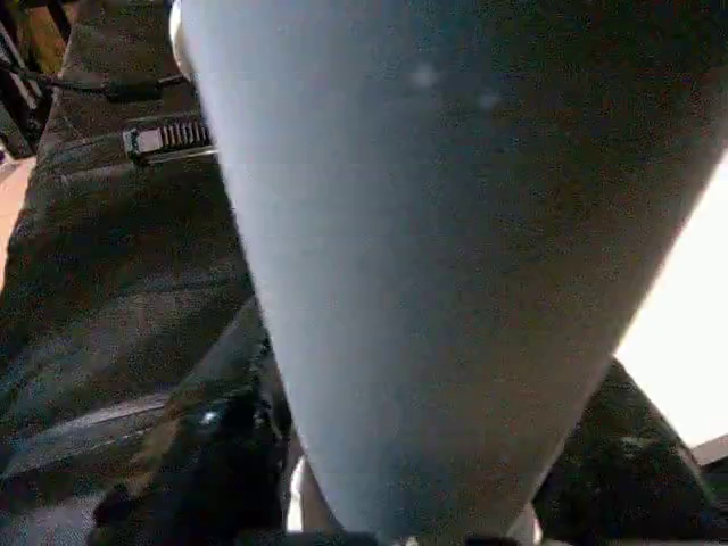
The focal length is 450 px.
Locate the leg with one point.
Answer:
(432, 250)

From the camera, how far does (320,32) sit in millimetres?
33
